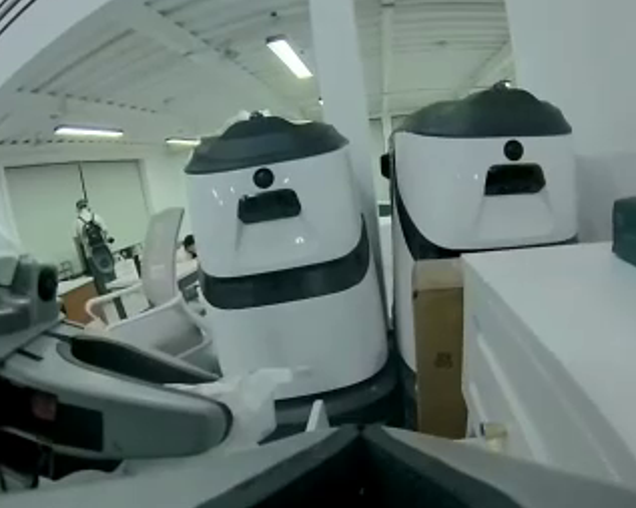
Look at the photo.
1. Tell me the distance from the viewpoint to the surface at (171, 107). Answer in centimetres. A rough figure will do. Number only.
465
2. am i right that the surface at (313, 350) is further from camera than the surface at (530, 91)
nope
3. Checking: how far is the surface at (470, 235) from the surface at (530, 91), in centimetres? A rough figure will do. Number only.
97
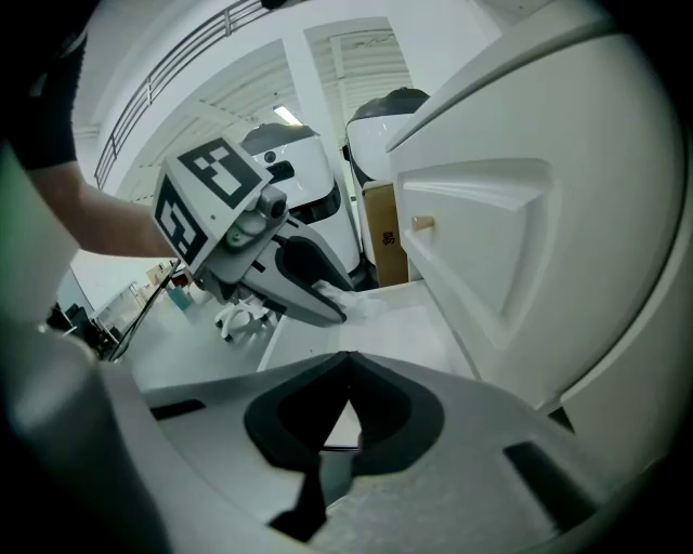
4. Tell me the distance from the viewpoint to the surface at (441, 271). Answer in centimetres. A rough figure will do. Number only.
19
5. am i right that the surface at (383, 221) is further from camera than the surface at (223, 202)
yep
6. Checking: how far is the surface at (223, 202) from the surface at (264, 240), in centimetres? A rough figure will do. Number only.
5
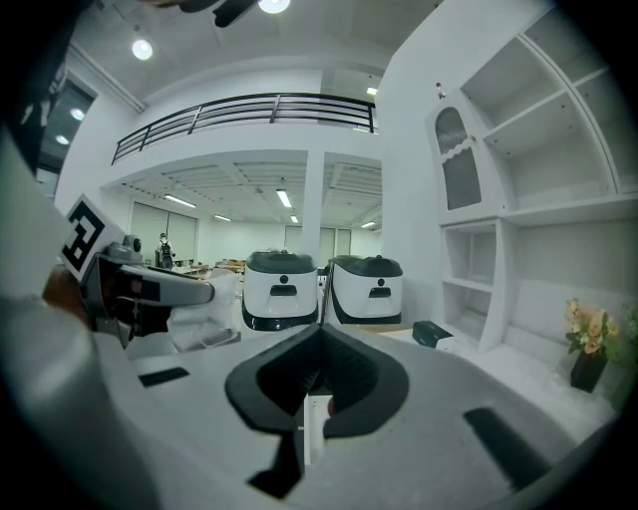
7. Tell me the distance from the viewpoint to the surface at (277, 210). Answer in centimetres. A rough figure will do. Number only.
485
8. am i right that the surface at (395, 180) is further from camera than the surface at (233, 124)
nope
9. Checking: how far is the surface at (293, 161) from the surface at (277, 210), in centimetres? A rough figure will do. Number only.
264
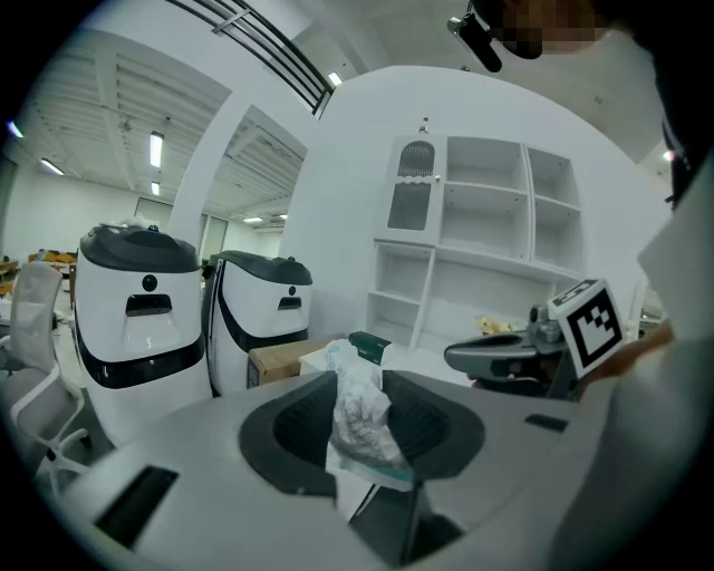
10. Tell me the distance from the viewpoint to the surface at (288, 163). Answer in centimetres. A rough figure will do. Number only.
218
11. am i right that the surface at (354, 264) is further from camera than the surface at (264, 196)
nope
12. Checking: how far is the surface at (288, 163) from the surface at (354, 264), in centimetres? A rough figure will do. Number only.
231
